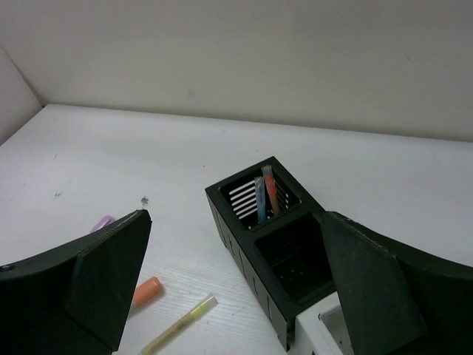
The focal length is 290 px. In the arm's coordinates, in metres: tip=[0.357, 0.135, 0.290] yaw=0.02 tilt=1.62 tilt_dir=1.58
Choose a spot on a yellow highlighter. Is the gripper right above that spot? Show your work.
Yellow highlighter: at (209, 302)
Spot straight below the gripper: (266, 353)
Gap right in the picture ≈ -0.074 m
Gap up in the picture ≈ 0.063 m
Picture right, in the arm's axes = (cos(yaw), sin(yaw)) = (cos(0.02), sin(0.02)) = (1.000, 0.020)
Picture up, in the arm's axes = (-sin(yaw), cos(yaw)) = (-0.020, 1.000)
Move = gap right × picture right + gap up × picture up = -0.074 × (1.000, 0.020) + 0.063 × (-0.020, 1.000) = (-0.075, 0.062) m
Target = tip + move = (0.357, 0.135) + (-0.075, 0.062) = (0.282, 0.197) m
Distance to move = √((-0.075)² + 0.062²) = 0.097 m
Lined up (within 0.02 m)? 0.097 ≥ 0.02, so no
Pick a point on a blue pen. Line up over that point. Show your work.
Blue pen: at (259, 180)
Spot straight below the gripper: (266, 353)
Gap right in the picture ≈ 0.010 m (measured parallel to the ground, though from here the point appears left of the landing spot)
Gap up in the picture ≈ 0.178 m
Picture right, in the arm's axes = (cos(yaw), sin(yaw)) = (cos(0.02), sin(0.02)) = (1.000, 0.020)
Picture up, in the arm's axes = (-sin(yaw), cos(yaw)) = (-0.020, 1.000)
Move = gap right × picture right + gap up × picture up = 0.010 × (1.000, 0.020) + 0.178 × (-0.020, 1.000) = (0.006, 0.178) m
Target = tip + move = (0.357, 0.135) + (0.006, 0.178) = (0.363, 0.313) m
Distance to move = √(0.006² + 0.178²) = 0.178 m
Already lined up (within 0.02 m)? 0.178 ≥ 0.02, so no
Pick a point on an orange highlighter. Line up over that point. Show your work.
Orange highlighter: at (151, 286)
Spot straight below the gripper: (266, 353)
Gap right in the picture ≈ -0.156 m
Gap up in the picture ≈ 0.084 m
Picture right, in the arm's axes = (cos(yaw), sin(yaw)) = (cos(0.02), sin(0.02)) = (1.000, 0.020)
Picture up, in the arm's axes = (-sin(yaw), cos(yaw)) = (-0.020, 1.000)
Move = gap right × picture right + gap up × picture up = -0.156 × (1.000, 0.020) + 0.084 × (-0.020, 1.000) = (-0.158, 0.081) m
Target = tip + move = (0.357, 0.135) + (-0.158, 0.081) = (0.199, 0.216) m
Distance to move = √((-0.158)² + 0.081²) = 0.178 m
Already lined up (within 0.02 m)? 0.178 ≥ 0.02, so no
